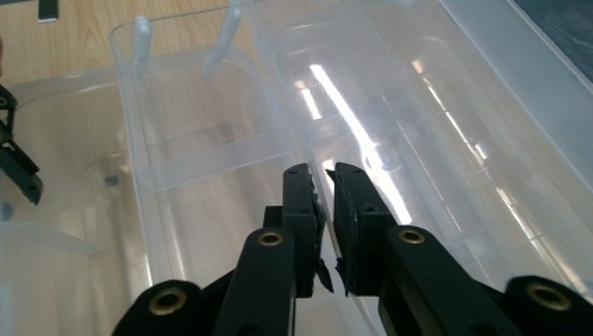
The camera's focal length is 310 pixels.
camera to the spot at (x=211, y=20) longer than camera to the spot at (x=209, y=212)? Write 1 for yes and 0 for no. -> 1
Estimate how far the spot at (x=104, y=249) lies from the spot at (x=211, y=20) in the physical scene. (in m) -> About 0.300m apart.
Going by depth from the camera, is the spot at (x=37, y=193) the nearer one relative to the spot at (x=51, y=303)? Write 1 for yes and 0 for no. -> 1
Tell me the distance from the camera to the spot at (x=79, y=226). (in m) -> About 0.275m.
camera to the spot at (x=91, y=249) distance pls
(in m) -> The camera is 0.268m from the spot at (x=91, y=249).
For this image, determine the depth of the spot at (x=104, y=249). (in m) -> Approximately 0.268m.
